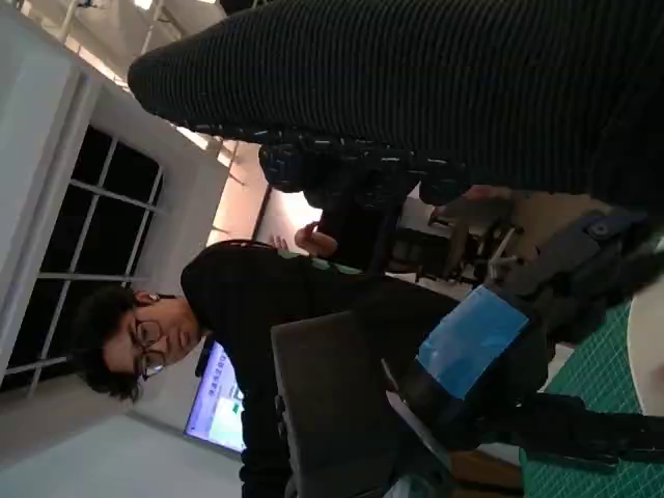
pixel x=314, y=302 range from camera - 71.0 centimeters.
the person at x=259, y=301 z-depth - 71.3 centimeters.
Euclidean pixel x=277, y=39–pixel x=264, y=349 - 64.9 centimeters.
